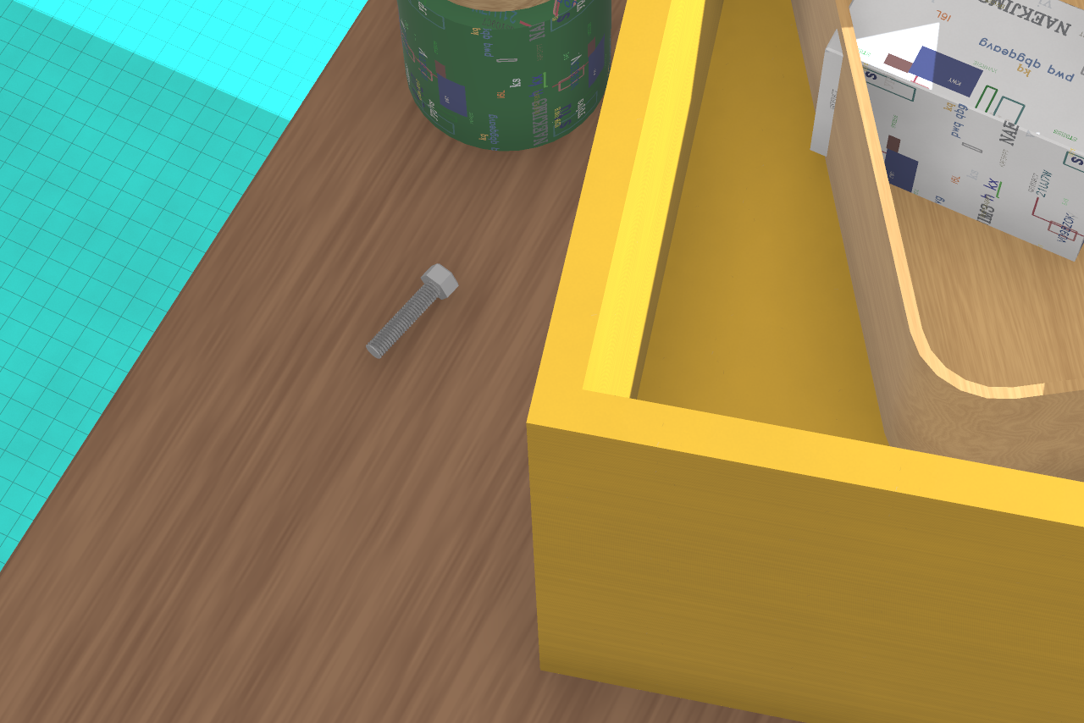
1. The bolt near column 414, row 308 is how far from the camera? No need to be exact.
99 centimeters.
2. Depth reading at the spot at column 810, row 483? No need to be exact.
73 centimeters.
3. What's the distance from my viewpoint to the spot at column 809, row 247? No need to be exact.
100 centimeters.
4. The spot at column 721, row 347 is how far from the camera? No need to be exact.
98 centimeters.
5. Looking at this photo, is the spot at column 958, row 115 or the spot at column 630, row 404 farther from where the picture was taken?
The spot at column 958, row 115.
6. What distance is the spot at column 849, row 679 from the camera at? No need to be exact.
87 centimeters.
7. How far does the camera sit from the spot at column 215, row 434? No need to be exact.
97 centimeters.
